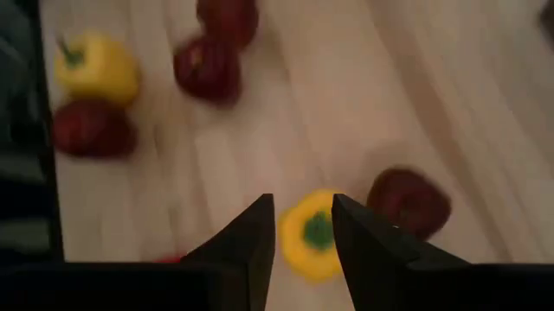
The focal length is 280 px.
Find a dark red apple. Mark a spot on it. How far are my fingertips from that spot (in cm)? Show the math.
Where the fingertips would meet: at (306, 205), depth ≈ 10.9 cm
Dark red apple: at (93, 130), depth ≈ 27.6 cm
Ahead = object depth - fingertip depth = 27.6 - 10.9 = 16.7 cm
Right of the fingertips ≈ -19.5 cm
Down from the fingertips ≈ -4.6 cm
Total distance = sqrt(ahead^2 + right^2 + down^2) = sqrt(16.7^2 + (-19.5)^2 + (-4.6)^2) = 26.1 cm
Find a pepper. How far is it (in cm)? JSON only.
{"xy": [97, 69], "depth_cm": 29.7}
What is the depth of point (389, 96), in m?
0.300
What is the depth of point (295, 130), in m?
0.314
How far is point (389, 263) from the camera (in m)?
0.065
